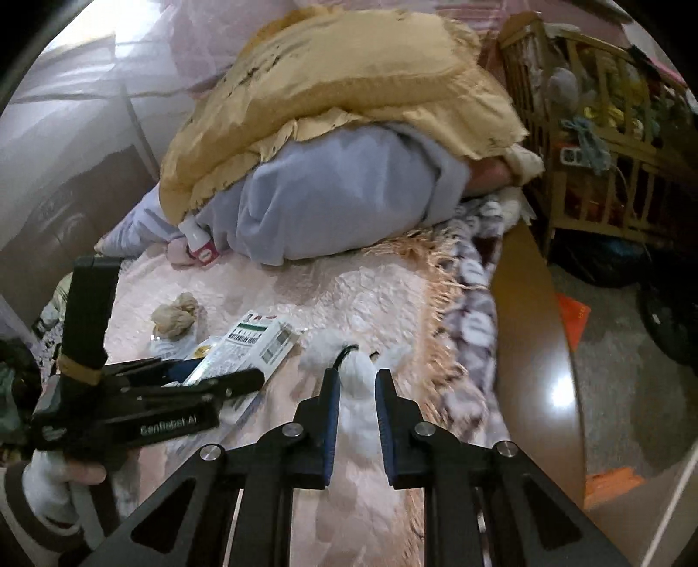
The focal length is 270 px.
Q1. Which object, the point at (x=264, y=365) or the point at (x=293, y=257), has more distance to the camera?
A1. The point at (x=293, y=257)

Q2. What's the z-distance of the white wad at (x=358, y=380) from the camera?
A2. 16.2 centimeters

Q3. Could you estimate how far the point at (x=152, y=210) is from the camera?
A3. 59.3 centimeters

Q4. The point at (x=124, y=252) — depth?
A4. 85.6 centimeters

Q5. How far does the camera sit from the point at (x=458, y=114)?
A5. 18.4 centimeters

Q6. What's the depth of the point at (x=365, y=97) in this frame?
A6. 20.5 centimeters

